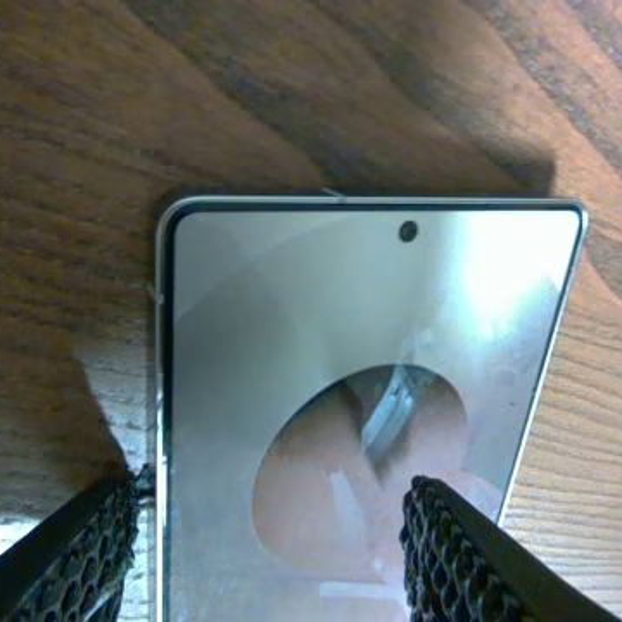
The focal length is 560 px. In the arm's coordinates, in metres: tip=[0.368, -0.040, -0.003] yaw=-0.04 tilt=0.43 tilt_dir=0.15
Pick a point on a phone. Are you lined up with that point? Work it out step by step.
Phone: at (358, 311)
Where the gripper would land: (248, 485)
Gap right in the picture ≈ 0.019 m
Gap up in the picture ≈ 0.032 m
Picture right, in the arm's axes = (cos(yaw), sin(yaw)) = (cos(-0.04), sin(-0.04)) = (0.999, -0.040)
Picture up, in the arm's axes = (-sin(yaw), cos(yaw)) = (0.040, 0.999)
Move = gap right * picture right + gap up * picture up = 0.019 * (0.999, -0.040) + 0.032 * (0.040, 0.999) = (0.020, 0.031) m
Target = tip + move = (0.368, -0.040) + (0.020, 0.031) = (0.388, -0.009) m
Distance to move = sqrt(0.020^2 + 0.031^2) = 0.037 m
Lined up (within 0.02 m)? 0.037 >= 0.02, so no
